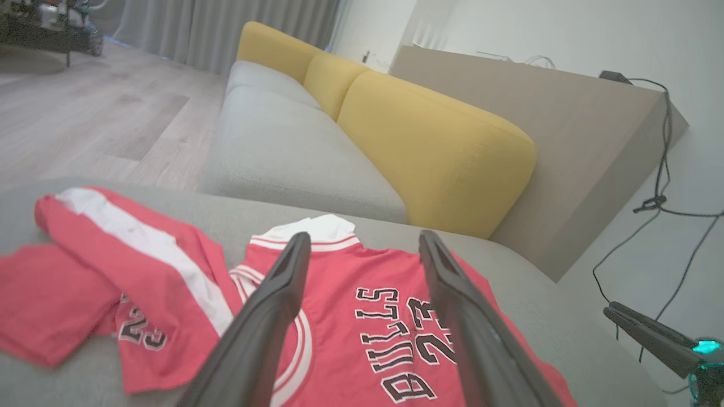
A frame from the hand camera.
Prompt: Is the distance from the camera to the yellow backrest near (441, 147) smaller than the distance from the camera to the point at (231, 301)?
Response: No.

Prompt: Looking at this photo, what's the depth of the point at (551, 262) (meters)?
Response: The point at (551, 262) sits about 0.839 meters away.

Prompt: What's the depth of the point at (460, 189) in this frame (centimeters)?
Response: About 80.7 centimeters.

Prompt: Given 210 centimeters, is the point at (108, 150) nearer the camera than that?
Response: Yes.

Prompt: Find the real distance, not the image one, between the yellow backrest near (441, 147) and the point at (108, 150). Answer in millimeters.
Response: ~1274 millimeters

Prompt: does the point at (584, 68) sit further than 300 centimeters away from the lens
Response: No.

